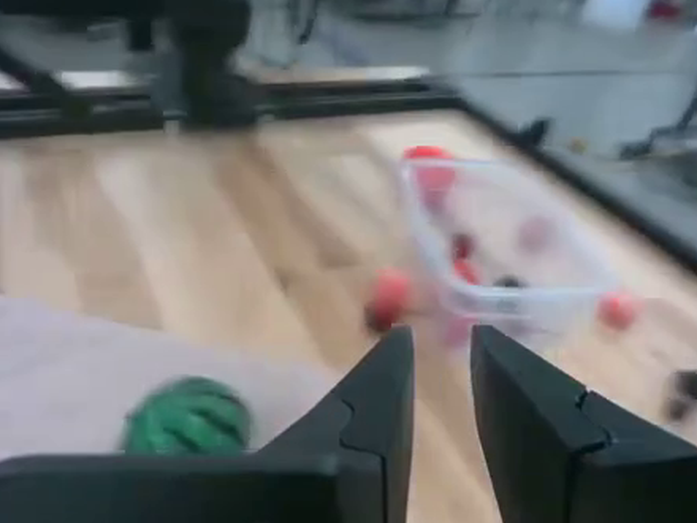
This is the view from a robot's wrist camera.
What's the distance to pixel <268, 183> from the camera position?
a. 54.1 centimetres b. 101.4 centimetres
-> a
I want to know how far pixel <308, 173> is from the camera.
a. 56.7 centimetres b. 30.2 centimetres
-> a
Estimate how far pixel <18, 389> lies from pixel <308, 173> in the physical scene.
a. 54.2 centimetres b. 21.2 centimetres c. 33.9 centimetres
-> c
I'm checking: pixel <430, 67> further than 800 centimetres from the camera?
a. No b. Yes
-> a
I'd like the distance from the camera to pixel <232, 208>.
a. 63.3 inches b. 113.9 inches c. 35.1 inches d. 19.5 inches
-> d
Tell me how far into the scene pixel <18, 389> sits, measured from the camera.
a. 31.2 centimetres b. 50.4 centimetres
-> a
